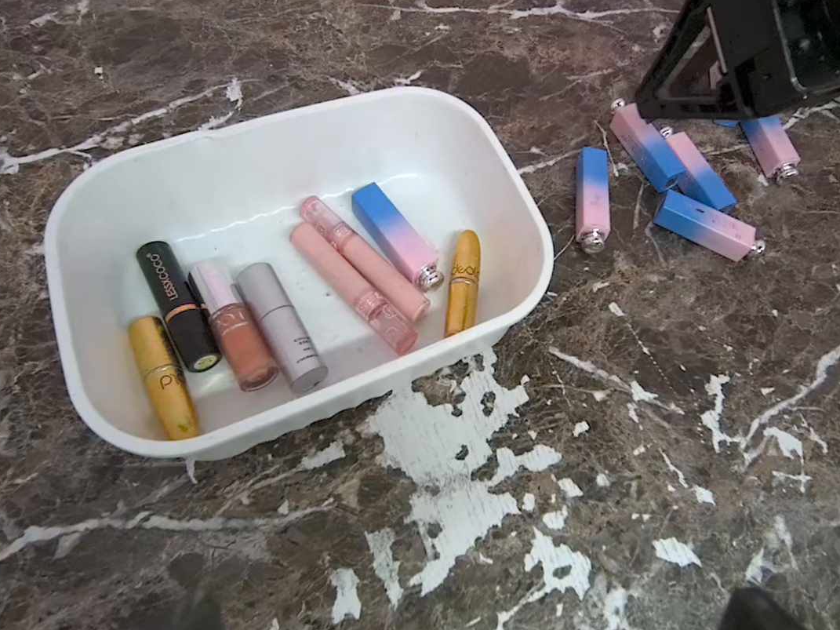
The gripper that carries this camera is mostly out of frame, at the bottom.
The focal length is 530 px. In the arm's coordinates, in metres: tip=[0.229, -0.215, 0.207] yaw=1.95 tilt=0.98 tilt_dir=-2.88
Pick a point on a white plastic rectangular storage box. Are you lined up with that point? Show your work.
White plastic rectangular storage box: pixel (260, 172)
Spot straight below the gripper: (412, 617)
Error right in the image ~ -0.107 m
Error up in the image ~ 0.228 m
Image right, in the arm's axes = (cos(yaw), sin(yaw)) = (cos(1.95), sin(1.95)) = (-0.370, 0.929)
Image up, in the arm's axes = (-sin(yaw), cos(yaw)) = (-0.929, -0.370)
Move = error right * image right + error up * image up = -0.107 * (-0.370, 0.929) + 0.228 * (-0.929, -0.370) = (-0.172, -0.184) m
New position = tip + move = (0.229, -0.215) + (-0.172, -0.184) = (0.057, -0.399) m
Distance to move = sqrt((-0.172)**2 + (-0.184)**2) = 0.252 m
Lined up (within 0.02 m)? 0.252 >= 0.02, so no
